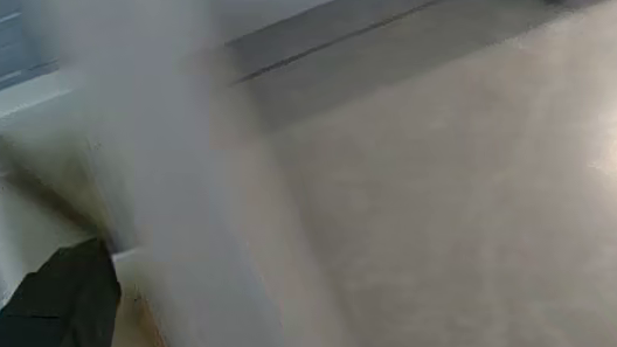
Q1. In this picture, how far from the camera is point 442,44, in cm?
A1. 90.5 centimetres

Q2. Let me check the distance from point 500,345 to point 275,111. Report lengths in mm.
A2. 377 millimetres

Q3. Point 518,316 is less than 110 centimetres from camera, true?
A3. Yes

